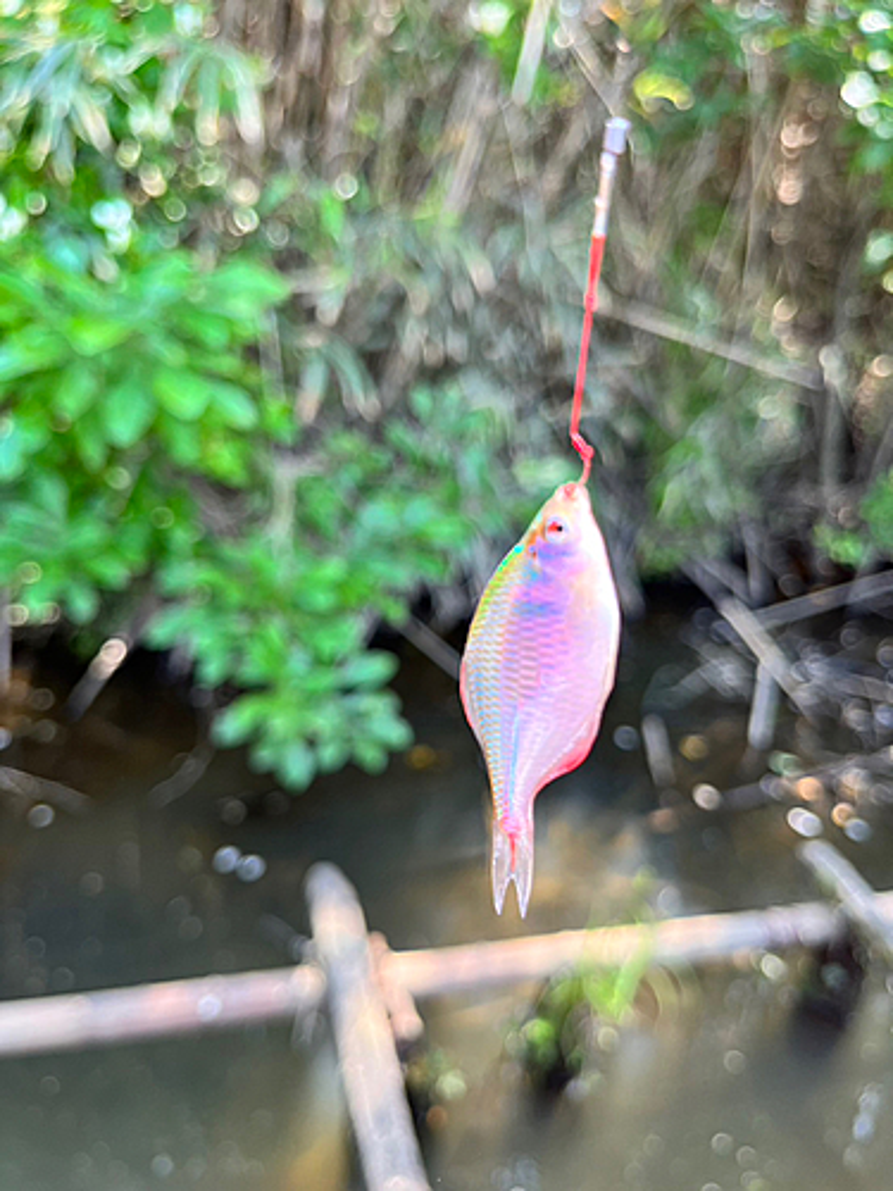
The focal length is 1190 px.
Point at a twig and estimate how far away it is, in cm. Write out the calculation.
Pixel: (706, 341)
Endpoints: (601, 301), (822, 384)
Size in pixels = sqrt((822 - 601)**2 + (384 - 301)**2) = 236 px
Physical size ~ 32.0 cm
Distance from the camera = focal length * physical size / size in pixels = 1190 * 32.0 / 236 = 161.4 cm
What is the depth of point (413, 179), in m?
1.49
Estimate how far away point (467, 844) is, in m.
1.50
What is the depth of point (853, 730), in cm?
177.2
